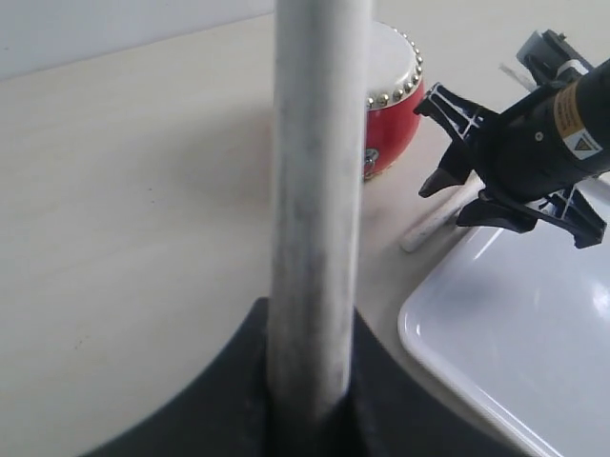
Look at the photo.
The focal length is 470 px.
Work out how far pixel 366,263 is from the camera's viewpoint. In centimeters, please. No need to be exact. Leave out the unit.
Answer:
40
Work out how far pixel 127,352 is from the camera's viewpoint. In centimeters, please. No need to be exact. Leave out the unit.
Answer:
35
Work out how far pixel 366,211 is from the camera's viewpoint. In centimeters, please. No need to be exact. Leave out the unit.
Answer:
43
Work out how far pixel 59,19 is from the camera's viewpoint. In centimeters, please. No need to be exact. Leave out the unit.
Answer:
53
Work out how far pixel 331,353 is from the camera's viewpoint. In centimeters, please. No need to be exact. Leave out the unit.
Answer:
7
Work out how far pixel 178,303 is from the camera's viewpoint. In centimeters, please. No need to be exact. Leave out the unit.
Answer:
38
